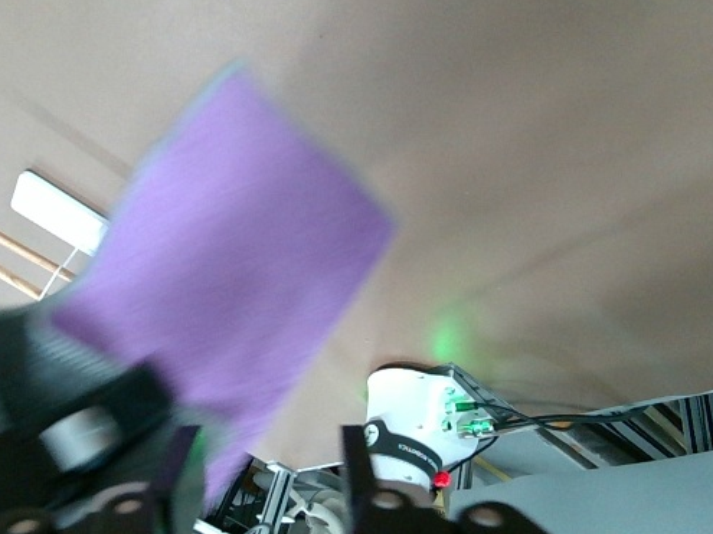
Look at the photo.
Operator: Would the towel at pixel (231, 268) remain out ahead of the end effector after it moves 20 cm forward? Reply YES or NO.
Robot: NO
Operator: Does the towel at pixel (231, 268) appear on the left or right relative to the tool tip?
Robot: left
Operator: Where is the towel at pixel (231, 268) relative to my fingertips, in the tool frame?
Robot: 2.3 cm left, then 4.0 cm up, then 9.4 cm forward
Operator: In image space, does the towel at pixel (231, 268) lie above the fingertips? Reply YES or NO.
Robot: YES
